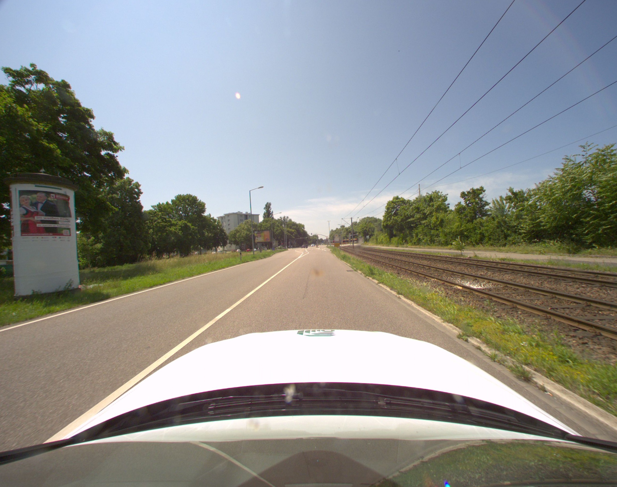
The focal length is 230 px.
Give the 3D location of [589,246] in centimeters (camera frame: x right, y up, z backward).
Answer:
(1774, -27, -1481)

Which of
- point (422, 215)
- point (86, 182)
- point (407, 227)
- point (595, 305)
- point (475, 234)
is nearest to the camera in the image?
point (595, 305)

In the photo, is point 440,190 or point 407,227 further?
point 407,227

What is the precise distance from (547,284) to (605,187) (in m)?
12.0

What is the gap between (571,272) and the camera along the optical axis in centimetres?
846

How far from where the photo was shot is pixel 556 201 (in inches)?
609

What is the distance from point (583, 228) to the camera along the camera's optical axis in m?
14.5

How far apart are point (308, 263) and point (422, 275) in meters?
10.4

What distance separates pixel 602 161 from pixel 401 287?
17.5 meters

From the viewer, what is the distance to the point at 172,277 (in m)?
11.7

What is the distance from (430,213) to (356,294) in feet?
109

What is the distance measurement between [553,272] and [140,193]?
165 ft

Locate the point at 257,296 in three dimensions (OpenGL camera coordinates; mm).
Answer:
(-1702, -1633, -7073)

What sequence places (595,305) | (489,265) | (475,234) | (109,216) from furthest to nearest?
1. (475,234)
2. (109,216)
3. (489,265)
4. (595,305)

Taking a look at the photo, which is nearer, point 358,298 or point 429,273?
point 358,298

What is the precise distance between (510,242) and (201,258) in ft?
96.8

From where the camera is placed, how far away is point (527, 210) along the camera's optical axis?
59.9 feet

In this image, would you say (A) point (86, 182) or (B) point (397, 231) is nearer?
(A) point (86, 182)

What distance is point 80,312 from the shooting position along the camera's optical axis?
590cm

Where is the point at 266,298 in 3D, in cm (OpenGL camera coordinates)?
(-133, -162, -671)

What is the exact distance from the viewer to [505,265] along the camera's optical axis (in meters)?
11.5

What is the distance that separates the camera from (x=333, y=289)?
7844 millimetres

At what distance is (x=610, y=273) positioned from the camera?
739 cm
